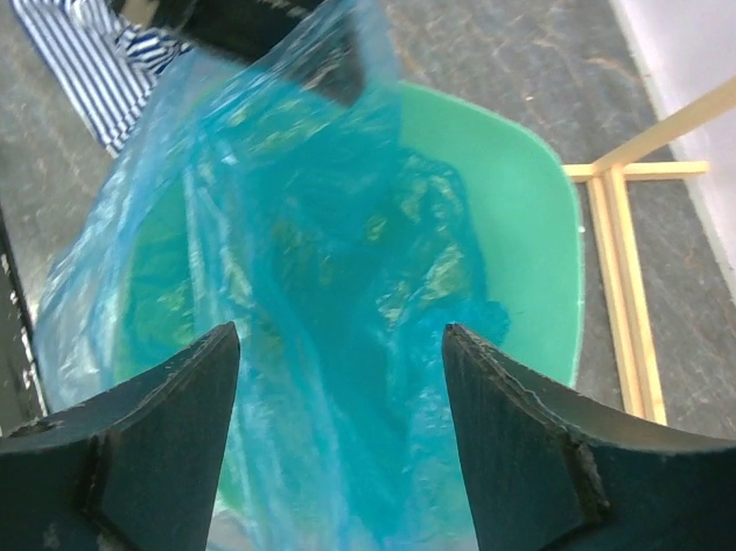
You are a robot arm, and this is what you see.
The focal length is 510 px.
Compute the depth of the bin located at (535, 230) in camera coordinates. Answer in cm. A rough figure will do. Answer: Its depth is about 29 centimeters.
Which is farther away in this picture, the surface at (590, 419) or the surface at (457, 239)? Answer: Farther: the surface at (457, 239)
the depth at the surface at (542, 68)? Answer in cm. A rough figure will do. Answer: The surface at (542, 68) sits about 58 centimeters away.
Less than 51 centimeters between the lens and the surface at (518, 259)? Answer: Yes.
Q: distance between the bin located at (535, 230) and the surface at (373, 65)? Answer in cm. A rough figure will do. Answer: Estimated: 15 centimeters.
